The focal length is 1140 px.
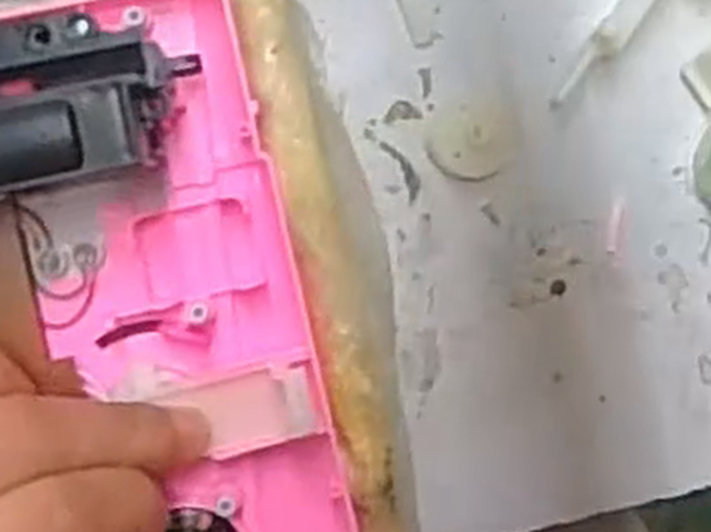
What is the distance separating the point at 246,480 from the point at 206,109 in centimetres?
8.9

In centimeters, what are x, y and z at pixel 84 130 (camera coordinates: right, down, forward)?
(-5.5, -2.8, 23.6)

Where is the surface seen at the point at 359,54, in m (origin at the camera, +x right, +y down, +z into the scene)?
(0.001, -0.057, 0.306)

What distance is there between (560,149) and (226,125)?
9.3cm

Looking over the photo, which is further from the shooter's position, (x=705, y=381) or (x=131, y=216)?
(x=705, y=381)

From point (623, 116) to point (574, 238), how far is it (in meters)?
0.04

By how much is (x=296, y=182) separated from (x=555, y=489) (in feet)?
0.38

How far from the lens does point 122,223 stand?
0.905ft

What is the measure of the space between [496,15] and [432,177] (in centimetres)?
4.8

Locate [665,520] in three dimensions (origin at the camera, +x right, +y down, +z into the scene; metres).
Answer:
(0.277, 0.226, 1.024)

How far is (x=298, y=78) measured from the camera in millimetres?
271

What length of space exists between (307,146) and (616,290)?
10.1 centimetres

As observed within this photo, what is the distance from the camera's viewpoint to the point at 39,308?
0.27 meters

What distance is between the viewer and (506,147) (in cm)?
30.3

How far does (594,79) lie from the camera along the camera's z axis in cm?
30.8

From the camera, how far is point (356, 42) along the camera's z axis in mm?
305

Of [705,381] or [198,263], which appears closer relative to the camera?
[198,263]

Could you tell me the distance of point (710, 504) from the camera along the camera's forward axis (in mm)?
1023

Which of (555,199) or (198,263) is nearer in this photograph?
(198,263)

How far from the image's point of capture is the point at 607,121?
309 mm

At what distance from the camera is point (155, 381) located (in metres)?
0.27
